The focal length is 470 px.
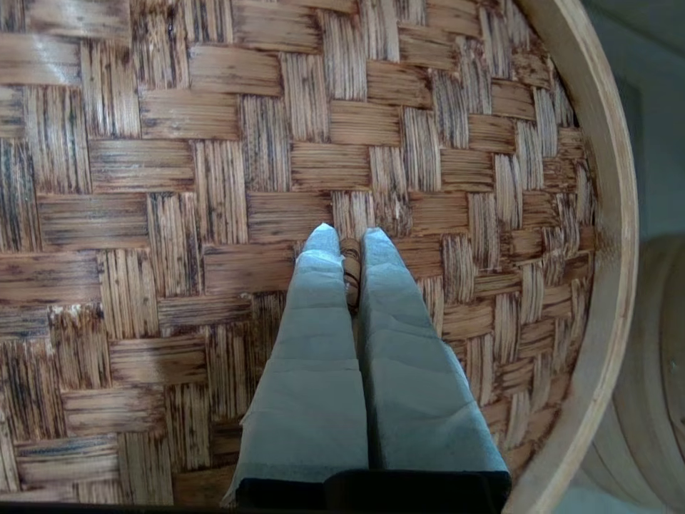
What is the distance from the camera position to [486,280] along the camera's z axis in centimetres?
17.4

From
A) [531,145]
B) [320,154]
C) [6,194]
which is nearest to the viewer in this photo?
[6,194]

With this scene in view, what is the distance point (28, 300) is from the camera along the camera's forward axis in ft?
0.368

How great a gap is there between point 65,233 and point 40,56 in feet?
0.152

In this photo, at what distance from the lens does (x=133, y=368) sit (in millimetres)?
124

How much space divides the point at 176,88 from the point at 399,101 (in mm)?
69

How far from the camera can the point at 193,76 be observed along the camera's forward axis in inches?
4.94

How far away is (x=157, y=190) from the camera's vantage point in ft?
0.404

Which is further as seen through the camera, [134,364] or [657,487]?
[657,487]

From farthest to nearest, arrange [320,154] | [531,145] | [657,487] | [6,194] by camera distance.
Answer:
[657,487], [531,145], [320,154], [6,194]

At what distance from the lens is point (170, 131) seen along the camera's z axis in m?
0.123

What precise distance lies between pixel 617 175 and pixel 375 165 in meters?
0.102

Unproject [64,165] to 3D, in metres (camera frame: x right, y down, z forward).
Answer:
(-0.072, -0.024, 0.114)

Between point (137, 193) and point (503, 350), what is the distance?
0.142 metres

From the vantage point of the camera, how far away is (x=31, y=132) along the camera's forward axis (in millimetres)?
112

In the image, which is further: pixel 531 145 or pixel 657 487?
pixel 657 487

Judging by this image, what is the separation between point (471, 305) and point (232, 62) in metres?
0.114

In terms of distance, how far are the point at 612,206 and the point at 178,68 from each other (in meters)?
0.170

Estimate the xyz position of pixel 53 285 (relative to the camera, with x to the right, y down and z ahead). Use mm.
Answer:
(-75, 7, 114)

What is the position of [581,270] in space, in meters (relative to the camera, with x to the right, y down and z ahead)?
(0.098, 0.006, 0.198)

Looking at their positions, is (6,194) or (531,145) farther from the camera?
(531,145)

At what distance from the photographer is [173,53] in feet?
0.407

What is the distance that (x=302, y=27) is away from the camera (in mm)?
137
